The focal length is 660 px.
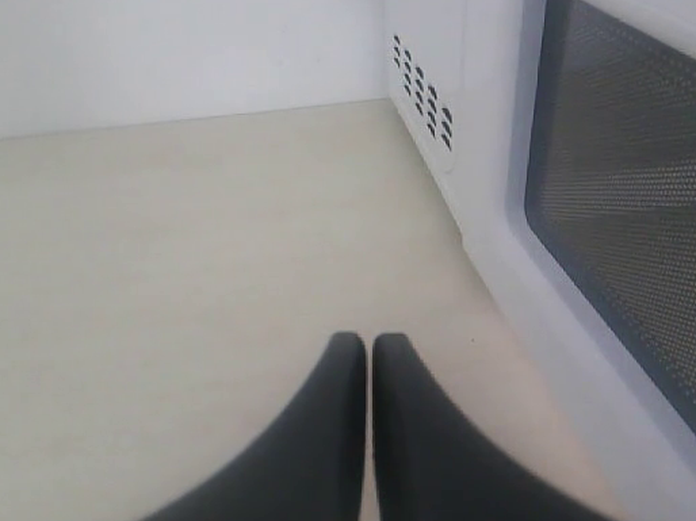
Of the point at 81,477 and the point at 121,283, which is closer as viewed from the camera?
the point at 81,477

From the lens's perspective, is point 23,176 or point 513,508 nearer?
point 513,508

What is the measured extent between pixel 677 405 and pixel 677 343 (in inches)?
1.05

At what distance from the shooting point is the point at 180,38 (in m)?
0.63

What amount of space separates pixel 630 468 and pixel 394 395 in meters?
0.24

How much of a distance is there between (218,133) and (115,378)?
0.33 metres

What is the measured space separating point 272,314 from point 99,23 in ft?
1.17

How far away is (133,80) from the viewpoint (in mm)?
649

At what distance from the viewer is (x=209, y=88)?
0.67 m

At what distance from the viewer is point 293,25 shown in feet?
2.11

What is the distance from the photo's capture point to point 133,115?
672 millimetres

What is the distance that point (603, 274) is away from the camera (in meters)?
0.30

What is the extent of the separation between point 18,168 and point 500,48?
0.47 m

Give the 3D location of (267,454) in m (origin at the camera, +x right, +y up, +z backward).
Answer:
(-0.009, -0.022, -0.076)

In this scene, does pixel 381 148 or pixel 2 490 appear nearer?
pixel 2 490

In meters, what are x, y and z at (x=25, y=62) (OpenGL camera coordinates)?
(-0.295, 0.181, -0.621)

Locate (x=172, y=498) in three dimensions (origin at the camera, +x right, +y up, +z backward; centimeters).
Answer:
(-8.2, -11.2, -32.6)

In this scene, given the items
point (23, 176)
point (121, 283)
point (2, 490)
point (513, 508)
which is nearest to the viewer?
point (513, 508)

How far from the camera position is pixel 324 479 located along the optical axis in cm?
6.9

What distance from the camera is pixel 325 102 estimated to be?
0.70 metres

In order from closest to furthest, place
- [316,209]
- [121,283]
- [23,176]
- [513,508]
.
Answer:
[513,508] → [121,283] → [316,209] → [23,176]

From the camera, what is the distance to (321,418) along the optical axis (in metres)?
0.09

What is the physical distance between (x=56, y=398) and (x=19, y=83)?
1.226ft
